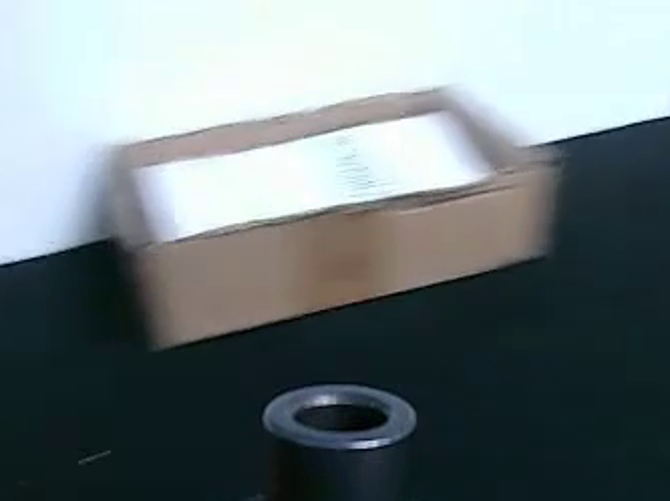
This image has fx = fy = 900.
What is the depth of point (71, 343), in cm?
39.4
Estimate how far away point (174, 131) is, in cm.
44.9
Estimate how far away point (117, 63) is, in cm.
42.0
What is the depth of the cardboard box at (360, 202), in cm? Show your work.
Actual span: about 19.1 cm
Endpoints: (124, 250), (552, 164)
Apparent span = sqrt((552 - 124)^2 + (250 - 164)^2) = 437 px
Distance = focal length * actual span / apparent span = 900 * 19.1 / 437 = 39.3 cm
